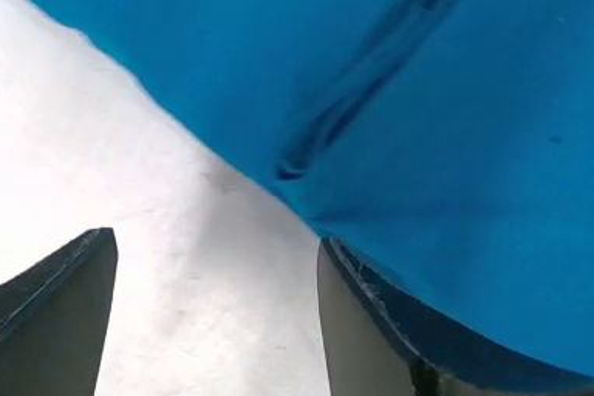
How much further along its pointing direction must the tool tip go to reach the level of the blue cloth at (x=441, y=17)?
94 millimetres
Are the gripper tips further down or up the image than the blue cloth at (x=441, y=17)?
down
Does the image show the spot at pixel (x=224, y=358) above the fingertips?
no
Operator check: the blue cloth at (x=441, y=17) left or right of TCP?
right
